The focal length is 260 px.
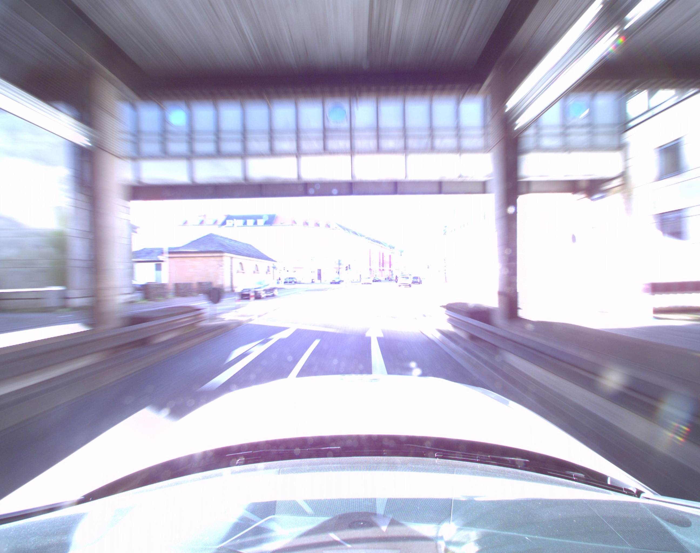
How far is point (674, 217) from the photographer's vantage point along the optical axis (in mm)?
11547

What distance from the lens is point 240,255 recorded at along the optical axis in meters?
26.5

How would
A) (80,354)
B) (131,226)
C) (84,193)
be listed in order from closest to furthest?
1. (80,354)
2. (84,193)
3. (131,226)

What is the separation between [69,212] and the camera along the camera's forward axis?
36.9 feet

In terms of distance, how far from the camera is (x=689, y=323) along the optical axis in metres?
6.30

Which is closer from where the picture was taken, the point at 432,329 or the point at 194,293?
the point at 432,329

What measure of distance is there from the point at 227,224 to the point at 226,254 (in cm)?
5168

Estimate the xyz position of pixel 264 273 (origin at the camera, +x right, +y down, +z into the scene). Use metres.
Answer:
(-11.69, -0.21, 33.79)

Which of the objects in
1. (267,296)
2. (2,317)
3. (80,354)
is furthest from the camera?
(267,296)

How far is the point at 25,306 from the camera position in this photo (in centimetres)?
1119

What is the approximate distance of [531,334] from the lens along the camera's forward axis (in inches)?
140

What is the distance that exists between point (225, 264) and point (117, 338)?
20.4 metres

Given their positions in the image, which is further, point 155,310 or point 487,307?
point 155,310

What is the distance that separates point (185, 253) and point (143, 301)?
9.23 meters

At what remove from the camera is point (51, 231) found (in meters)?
11.2

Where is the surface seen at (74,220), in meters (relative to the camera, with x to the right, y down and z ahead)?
(-12.20, -2.34, 11.38)

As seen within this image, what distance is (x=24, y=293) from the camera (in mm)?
11225

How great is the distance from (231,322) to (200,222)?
2889 inches

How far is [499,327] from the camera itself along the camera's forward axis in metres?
4.27

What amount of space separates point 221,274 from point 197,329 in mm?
18069

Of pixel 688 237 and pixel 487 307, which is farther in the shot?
pixel 688 237

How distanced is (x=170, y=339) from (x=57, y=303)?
373 inches

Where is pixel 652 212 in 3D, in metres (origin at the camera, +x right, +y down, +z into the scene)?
(12.00, -2.49, 10.56)
